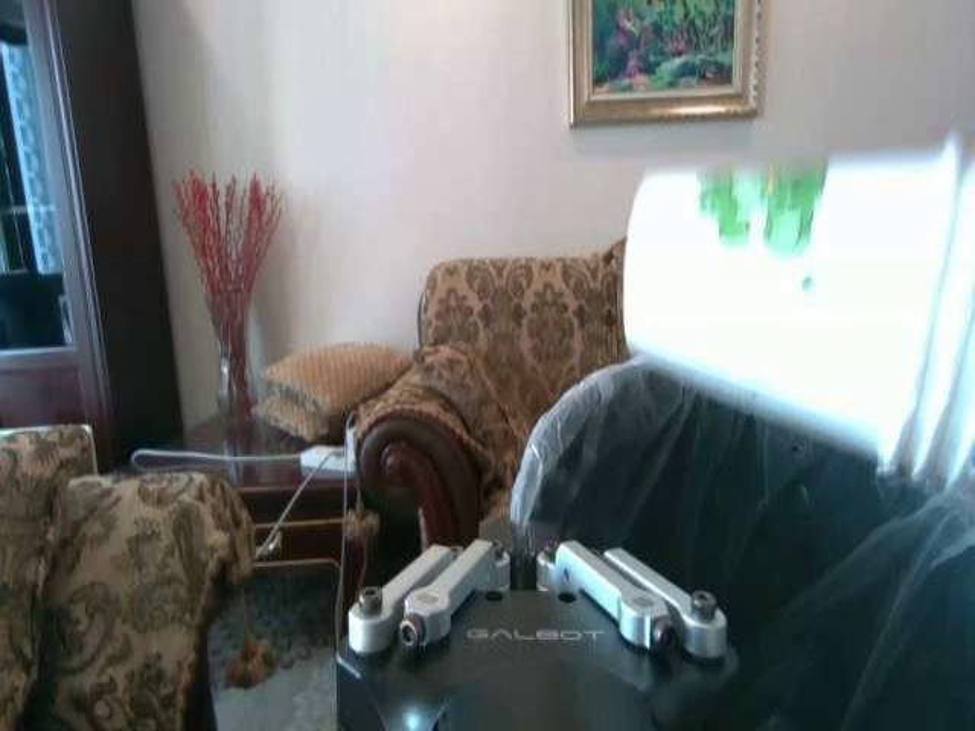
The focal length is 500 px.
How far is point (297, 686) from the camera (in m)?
1.511
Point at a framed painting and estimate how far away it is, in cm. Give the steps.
Pixel: (651, 60)
Opposite edges: (570, 63), (757, 63)
Size in pixels = 757 − 570 = 187 px
Actual size ≈ 79.0 cm
Depth = focal length × actual size ÷ size in pixels = 500 × 79.0 ÷ 187 = 211.2 cm
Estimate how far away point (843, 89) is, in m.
2.102
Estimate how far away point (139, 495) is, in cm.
85.8
